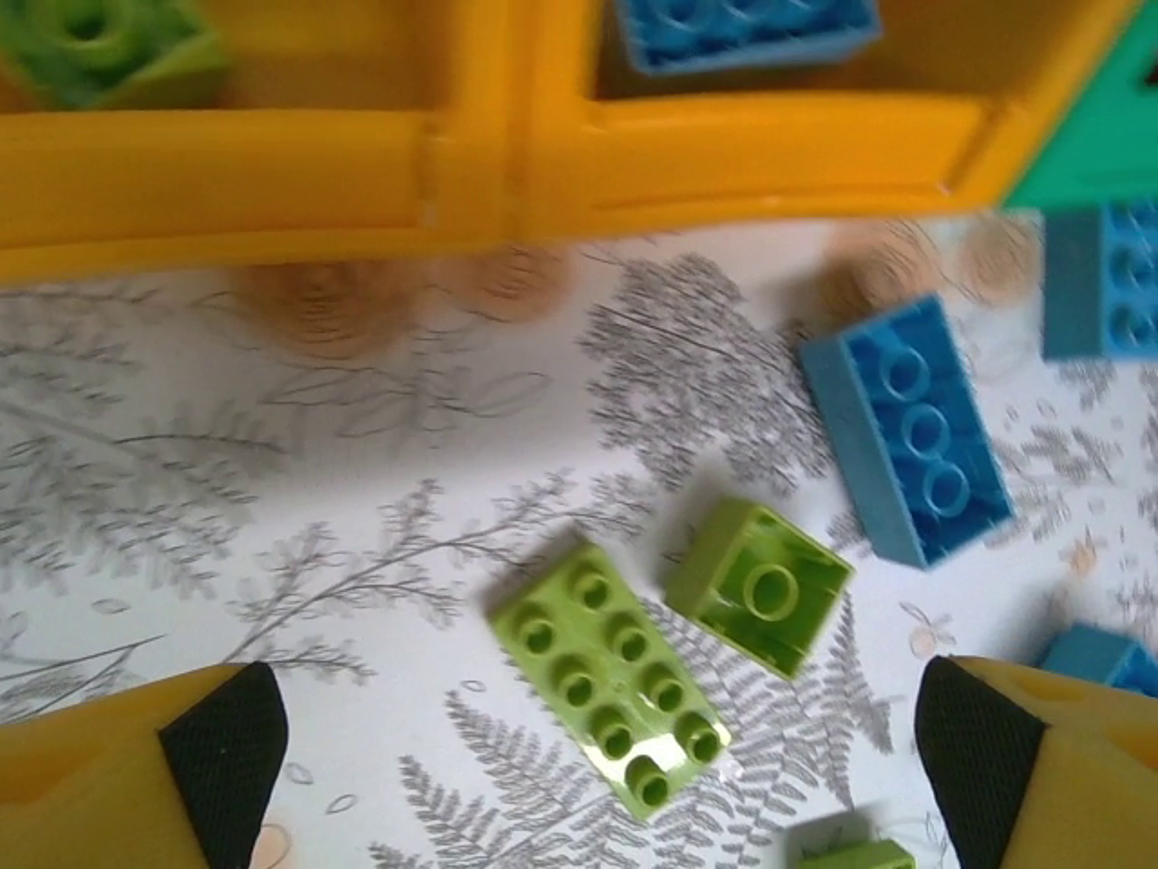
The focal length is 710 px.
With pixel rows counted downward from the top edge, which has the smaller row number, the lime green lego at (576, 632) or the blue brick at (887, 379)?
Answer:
The blue brick
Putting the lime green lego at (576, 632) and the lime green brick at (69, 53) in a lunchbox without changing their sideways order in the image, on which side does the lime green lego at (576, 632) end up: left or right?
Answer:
Right
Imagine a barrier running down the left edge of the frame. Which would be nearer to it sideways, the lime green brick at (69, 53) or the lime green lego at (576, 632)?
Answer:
The lime green brick
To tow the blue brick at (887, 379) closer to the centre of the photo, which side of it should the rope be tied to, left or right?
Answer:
Left
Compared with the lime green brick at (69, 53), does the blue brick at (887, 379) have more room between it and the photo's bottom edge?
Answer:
No
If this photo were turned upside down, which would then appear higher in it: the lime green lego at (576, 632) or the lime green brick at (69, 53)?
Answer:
The lime green lego
